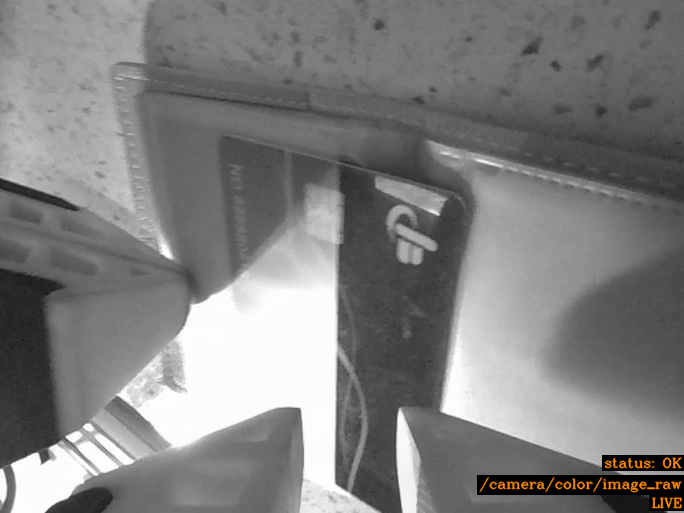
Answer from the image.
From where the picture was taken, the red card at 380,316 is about 100 mm away.
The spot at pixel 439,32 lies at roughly 82 mm from the camera.
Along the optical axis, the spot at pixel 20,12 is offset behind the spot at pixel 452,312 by 57 mm.
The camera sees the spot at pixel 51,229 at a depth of 118 mm.
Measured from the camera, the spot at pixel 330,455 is 126 mm away.
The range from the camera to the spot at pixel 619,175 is 71 mm.
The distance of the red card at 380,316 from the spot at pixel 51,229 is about 78 mm.
